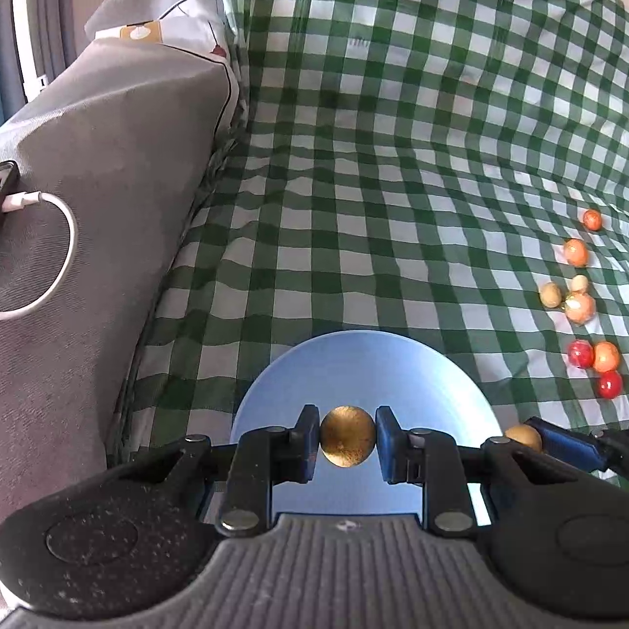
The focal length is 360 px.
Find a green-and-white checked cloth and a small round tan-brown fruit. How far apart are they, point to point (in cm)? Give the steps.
Green-and-white checked cloth: pixel (414, 173), depth ≈ 46.7 cm
Small round tan-brown fruit: pixel (347, 433), depth ≈ 13.0 cm
Gap in the image plane ≈ 26.7 cm
Depth gap = 46.7 − 13.0 = 33.7 cm
Distance = √(gap in the image plane² + depth gap²) = √(26.7² + 33.7²) = 43.0 cm
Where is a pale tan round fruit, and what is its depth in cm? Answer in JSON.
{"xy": [550, 294], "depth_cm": 36.9}
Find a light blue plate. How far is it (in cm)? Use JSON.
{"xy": [365, 369], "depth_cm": 27.8}
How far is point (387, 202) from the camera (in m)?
0.422
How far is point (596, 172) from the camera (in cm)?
54.0
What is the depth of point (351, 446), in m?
0.129
